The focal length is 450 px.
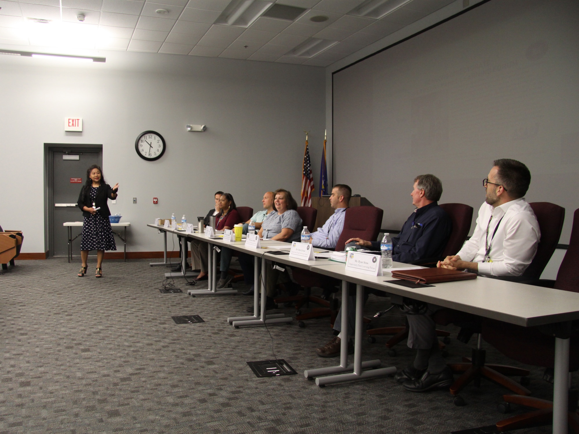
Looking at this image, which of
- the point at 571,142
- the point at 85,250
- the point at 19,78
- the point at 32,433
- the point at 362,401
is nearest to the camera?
the point at 32,433

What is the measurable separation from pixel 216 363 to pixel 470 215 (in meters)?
1.86

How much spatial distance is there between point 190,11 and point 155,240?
3.91 m

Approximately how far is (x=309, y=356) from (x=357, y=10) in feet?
16.8

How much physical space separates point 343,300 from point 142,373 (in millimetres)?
1195

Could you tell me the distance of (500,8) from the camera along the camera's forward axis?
5.07 metres

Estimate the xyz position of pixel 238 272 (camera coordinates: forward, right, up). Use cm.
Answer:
(586, -66, -73)

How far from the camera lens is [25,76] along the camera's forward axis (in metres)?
7.42

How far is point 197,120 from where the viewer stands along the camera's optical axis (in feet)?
27.1

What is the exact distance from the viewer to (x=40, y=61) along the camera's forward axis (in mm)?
7488

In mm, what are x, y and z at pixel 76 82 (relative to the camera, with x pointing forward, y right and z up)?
(7656, -3605, 2275)

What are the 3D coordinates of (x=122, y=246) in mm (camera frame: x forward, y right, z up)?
(7988, -2957, -525)

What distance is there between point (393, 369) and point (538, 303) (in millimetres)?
1168

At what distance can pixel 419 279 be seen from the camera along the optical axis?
1943 mm

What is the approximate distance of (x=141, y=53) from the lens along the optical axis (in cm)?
786

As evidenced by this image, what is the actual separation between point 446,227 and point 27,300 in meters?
3.97

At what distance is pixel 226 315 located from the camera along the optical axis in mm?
3979

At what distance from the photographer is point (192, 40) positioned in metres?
7.31

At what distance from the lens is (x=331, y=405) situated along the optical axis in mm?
2152

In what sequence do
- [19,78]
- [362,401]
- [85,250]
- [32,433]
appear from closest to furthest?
[32,433] < [362,401] < [85,250] < [19,78]

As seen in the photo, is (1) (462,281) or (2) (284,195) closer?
(1) (462,281)

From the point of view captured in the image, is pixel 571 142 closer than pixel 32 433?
No
